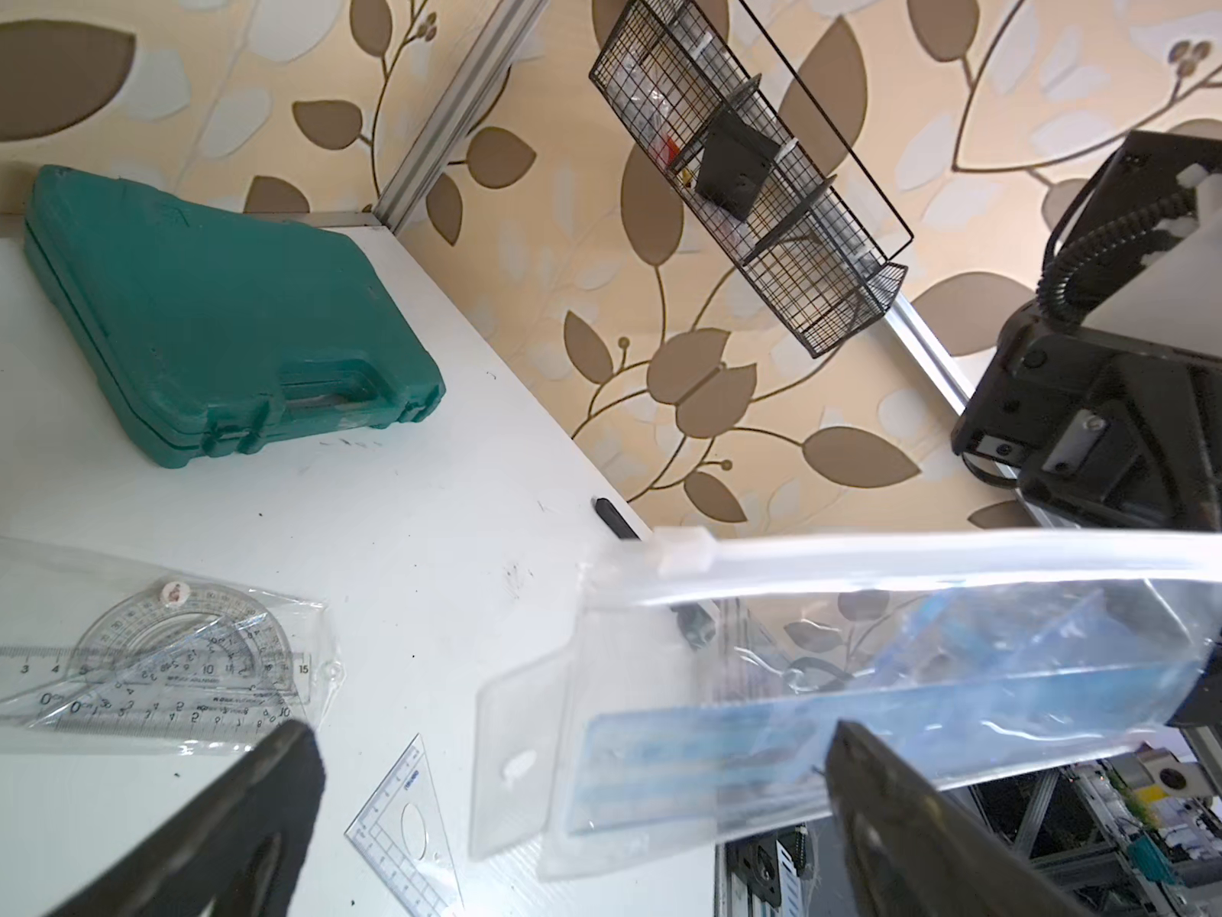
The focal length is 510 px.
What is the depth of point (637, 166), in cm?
66.4
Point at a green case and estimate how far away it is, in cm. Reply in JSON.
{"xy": [247, 338], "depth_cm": 35.0}
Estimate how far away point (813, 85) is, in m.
0.582
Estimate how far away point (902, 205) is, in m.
0.602
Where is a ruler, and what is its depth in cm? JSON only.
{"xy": [399, 835], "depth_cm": 29.8}
